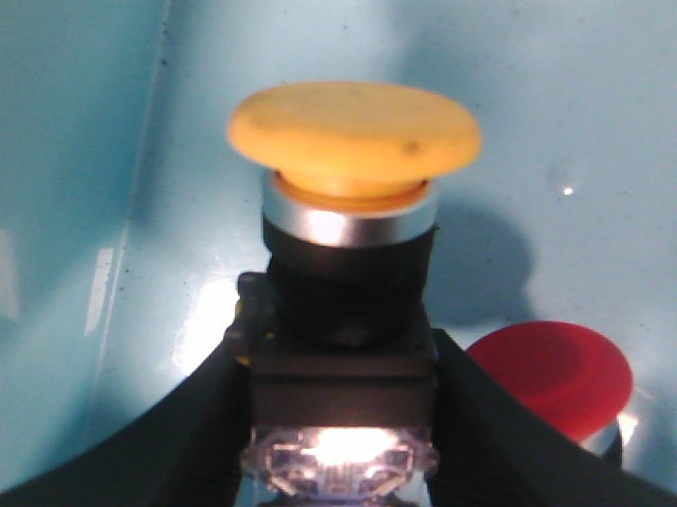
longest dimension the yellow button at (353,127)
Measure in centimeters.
4 cm
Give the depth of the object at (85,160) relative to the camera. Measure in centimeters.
12 cm
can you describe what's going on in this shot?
a dark gripper is reaching in from the bottom edge, right by a yellow-orange mushroom-shaped knob with a silver collar and black base. a red rounded cap sits just to the right of it. everything is against a smooth light blue surface with some shiny reflections.
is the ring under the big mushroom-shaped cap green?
no, it's silver
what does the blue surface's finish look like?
smooth and a bit glossy, with small specks
